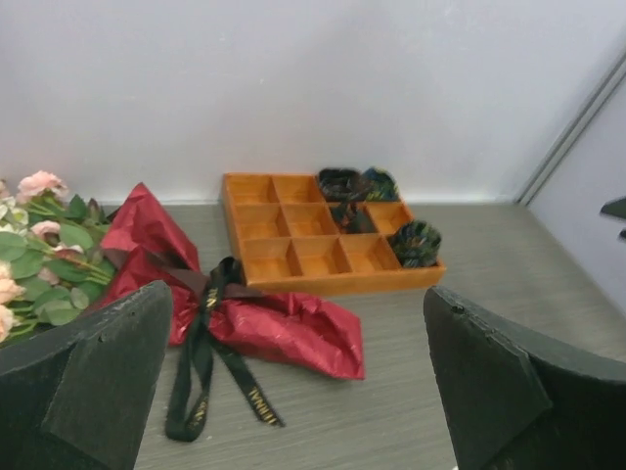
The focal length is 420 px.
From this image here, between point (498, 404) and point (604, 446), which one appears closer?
point (604, 446)

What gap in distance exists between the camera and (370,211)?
791mm

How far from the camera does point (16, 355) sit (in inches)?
3.08

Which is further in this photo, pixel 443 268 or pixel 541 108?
pixel 541 108

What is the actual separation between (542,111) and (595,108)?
0.108 meters

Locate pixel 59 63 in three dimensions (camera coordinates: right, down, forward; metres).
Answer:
(-0.345, -0.233, 0.562)

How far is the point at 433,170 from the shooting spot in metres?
0.919

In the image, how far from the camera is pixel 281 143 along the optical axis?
0.757 m

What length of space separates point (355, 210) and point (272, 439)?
0.400 metres

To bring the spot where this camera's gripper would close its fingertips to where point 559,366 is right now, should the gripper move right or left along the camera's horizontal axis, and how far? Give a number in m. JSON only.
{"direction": "right", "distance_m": 0.048}

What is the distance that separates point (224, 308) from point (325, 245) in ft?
0.776

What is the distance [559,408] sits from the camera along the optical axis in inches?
2.76

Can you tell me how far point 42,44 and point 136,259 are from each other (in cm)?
30.7

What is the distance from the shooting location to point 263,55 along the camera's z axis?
63.7 centimetres

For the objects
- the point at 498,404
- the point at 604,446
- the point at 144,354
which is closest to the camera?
the point at 604,446

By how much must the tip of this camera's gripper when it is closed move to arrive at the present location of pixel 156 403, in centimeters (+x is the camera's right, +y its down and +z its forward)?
(-18.2, 18.3, 34.7)

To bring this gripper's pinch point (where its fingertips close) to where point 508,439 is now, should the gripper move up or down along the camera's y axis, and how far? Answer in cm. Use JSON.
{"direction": "down", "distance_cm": 2.3}

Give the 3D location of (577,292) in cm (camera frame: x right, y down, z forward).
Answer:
(52.5, 11.4, 84.5)

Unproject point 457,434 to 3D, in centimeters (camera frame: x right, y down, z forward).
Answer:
(4.0, 5.5, 11.7)

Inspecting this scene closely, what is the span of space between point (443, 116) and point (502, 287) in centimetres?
34.4

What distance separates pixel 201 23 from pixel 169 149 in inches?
8.31

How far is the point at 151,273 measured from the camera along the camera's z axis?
566mm

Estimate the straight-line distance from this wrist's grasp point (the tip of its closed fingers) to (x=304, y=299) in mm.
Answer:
439

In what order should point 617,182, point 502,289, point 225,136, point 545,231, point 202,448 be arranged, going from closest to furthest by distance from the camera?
point 202,448
point 225,136
point 502,289
point 617,182
point 545,231

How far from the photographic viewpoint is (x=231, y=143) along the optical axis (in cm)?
72.8

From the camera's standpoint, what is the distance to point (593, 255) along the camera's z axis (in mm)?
905

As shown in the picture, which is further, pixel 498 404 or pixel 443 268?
pixel 443 268
